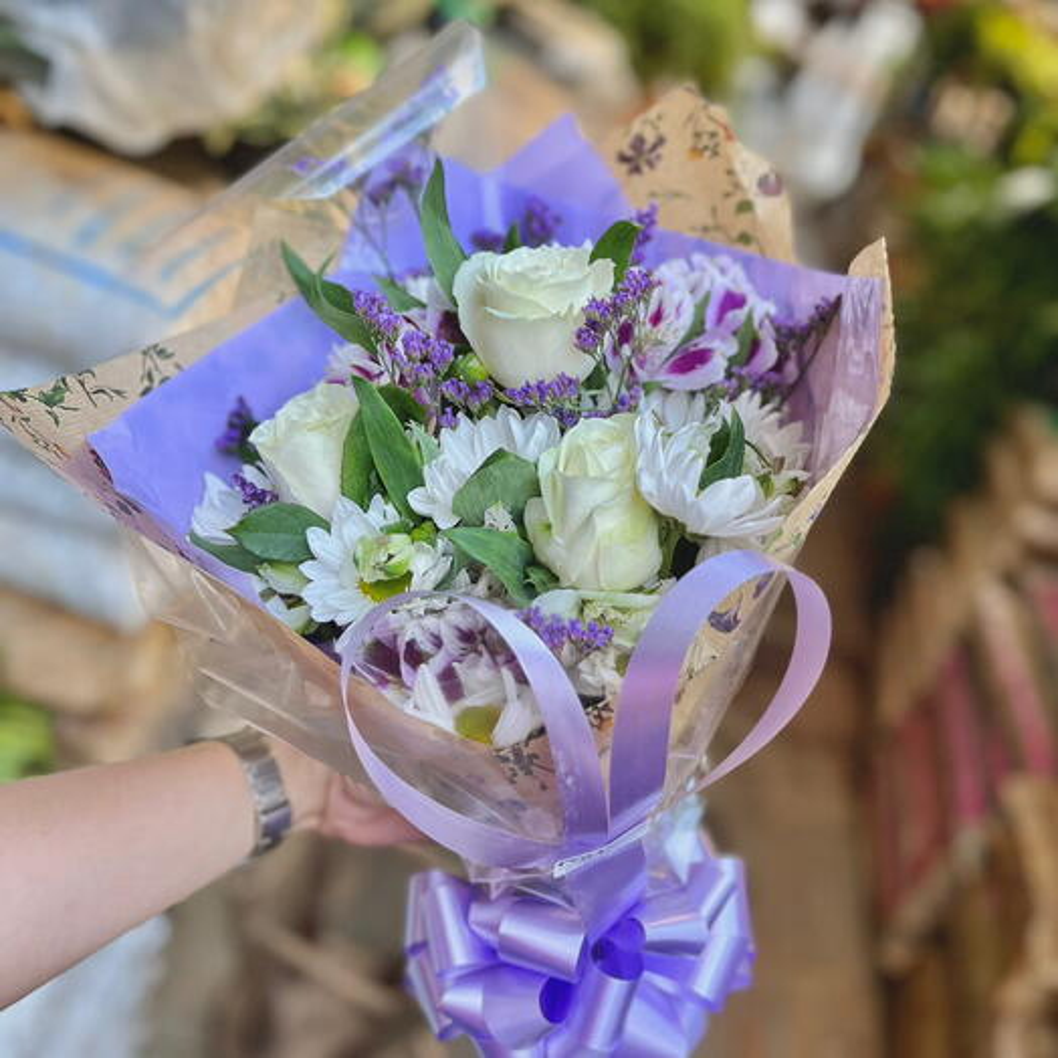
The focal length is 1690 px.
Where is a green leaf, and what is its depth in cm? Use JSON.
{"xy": [388, 447], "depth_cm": 60.2}
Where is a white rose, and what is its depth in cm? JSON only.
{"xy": [594, 509], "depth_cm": 57.8}
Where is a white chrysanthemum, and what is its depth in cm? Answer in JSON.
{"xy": [723, 495], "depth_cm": 57.6}
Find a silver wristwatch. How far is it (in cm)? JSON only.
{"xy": [263, 786], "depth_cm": 75.3}
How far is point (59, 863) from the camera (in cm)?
66.5
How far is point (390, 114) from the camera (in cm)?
72.6
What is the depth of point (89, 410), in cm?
62.0
